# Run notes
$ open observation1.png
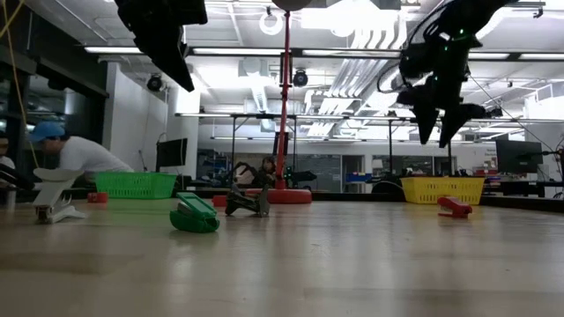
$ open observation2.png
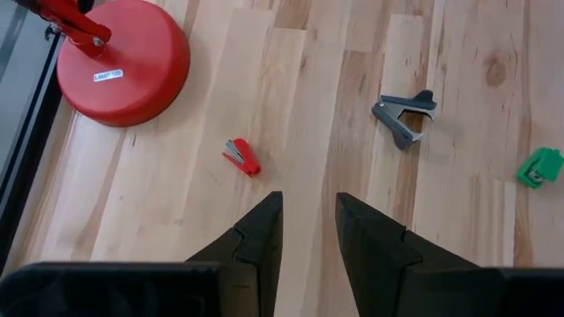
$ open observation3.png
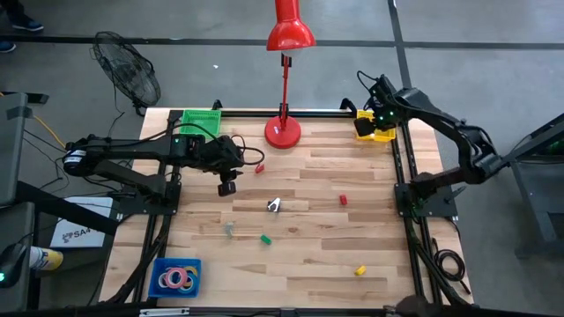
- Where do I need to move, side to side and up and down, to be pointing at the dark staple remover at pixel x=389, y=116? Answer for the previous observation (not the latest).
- right by 3.5 inches, up by 0.1 inches
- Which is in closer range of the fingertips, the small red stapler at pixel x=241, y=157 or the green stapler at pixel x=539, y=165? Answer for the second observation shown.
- the small red stapler
